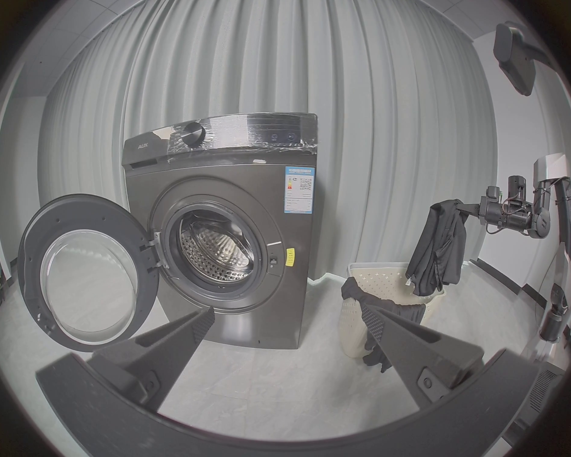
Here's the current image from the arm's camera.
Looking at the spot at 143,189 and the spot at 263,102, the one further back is the spot at 263,102.
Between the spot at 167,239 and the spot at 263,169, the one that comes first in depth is the spot at 263,169.
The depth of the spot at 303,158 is 0.343 meters.
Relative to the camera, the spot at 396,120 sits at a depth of 0.732 meters.
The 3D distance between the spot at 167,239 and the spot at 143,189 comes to 0.176 meters.
